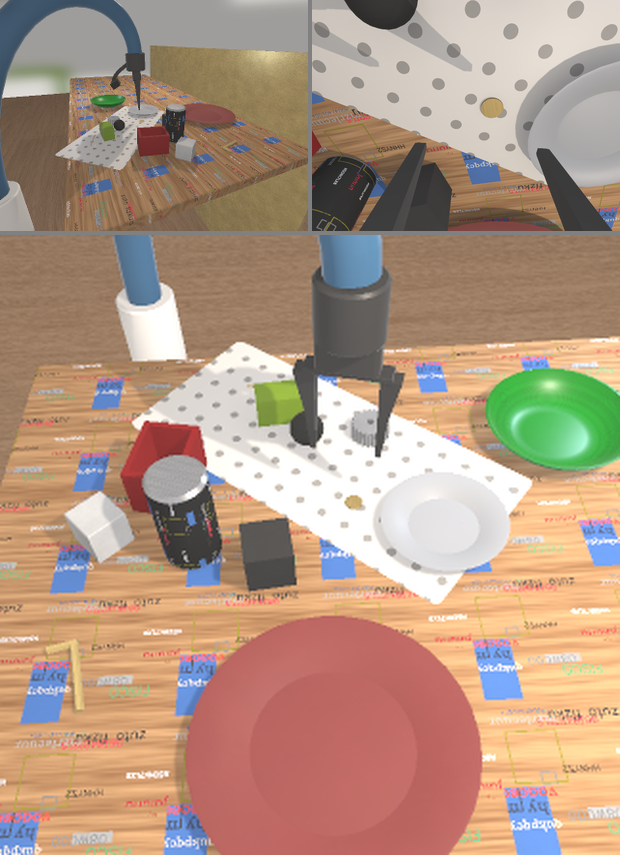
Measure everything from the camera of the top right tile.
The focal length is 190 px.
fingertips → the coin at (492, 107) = 72mm.
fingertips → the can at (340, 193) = 163mm.
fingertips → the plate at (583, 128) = 128mm.
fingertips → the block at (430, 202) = 110mm.
